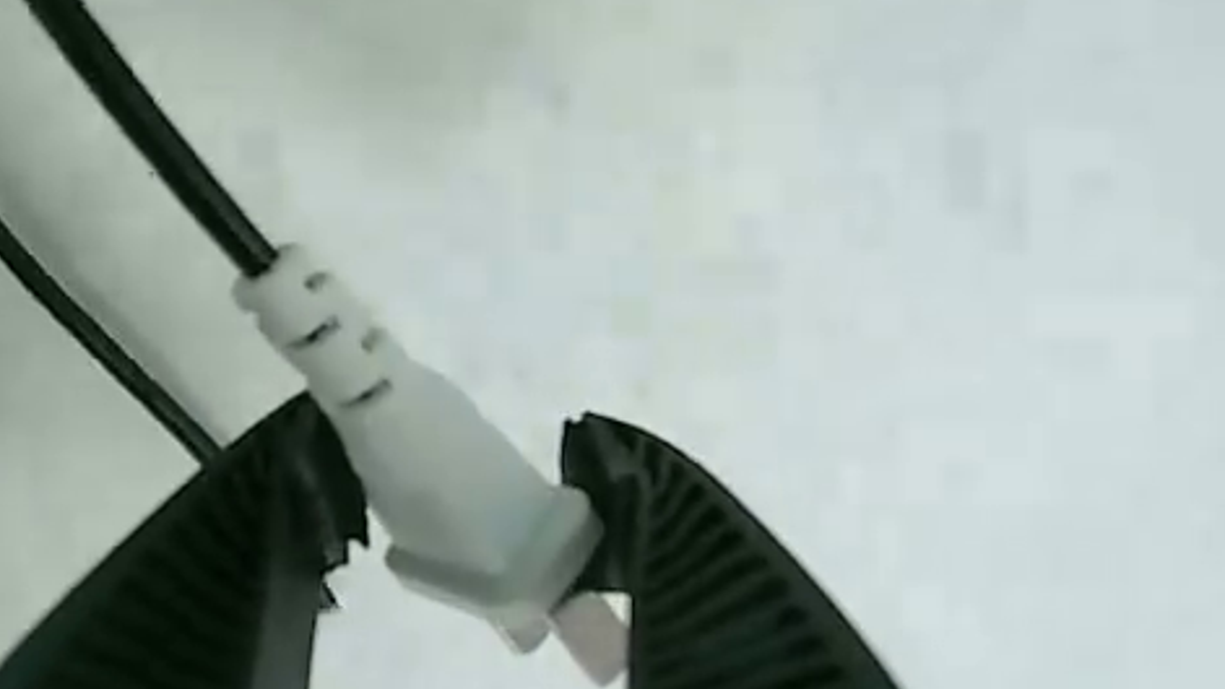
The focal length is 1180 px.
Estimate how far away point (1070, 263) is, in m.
0.166
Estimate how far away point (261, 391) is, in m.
0.172
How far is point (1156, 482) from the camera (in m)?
0.179
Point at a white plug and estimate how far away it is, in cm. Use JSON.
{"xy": [495, 542], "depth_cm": 11.8}
